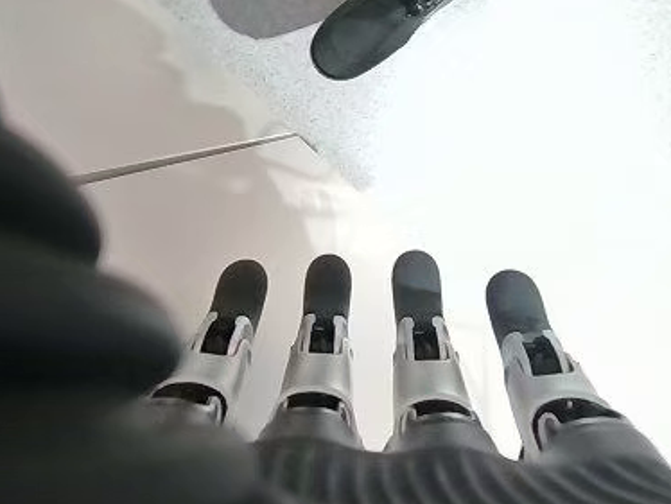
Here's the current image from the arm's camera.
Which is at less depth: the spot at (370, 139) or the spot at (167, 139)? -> spot at (167, 139)
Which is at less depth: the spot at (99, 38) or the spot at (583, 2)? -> spot at (99, 38)
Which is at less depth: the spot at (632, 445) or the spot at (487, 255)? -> spot at (632, 445)
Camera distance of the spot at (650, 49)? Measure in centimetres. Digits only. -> 52.9
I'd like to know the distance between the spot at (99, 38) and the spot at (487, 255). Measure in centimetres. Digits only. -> 43.3
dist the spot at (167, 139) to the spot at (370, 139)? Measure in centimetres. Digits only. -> 34.6
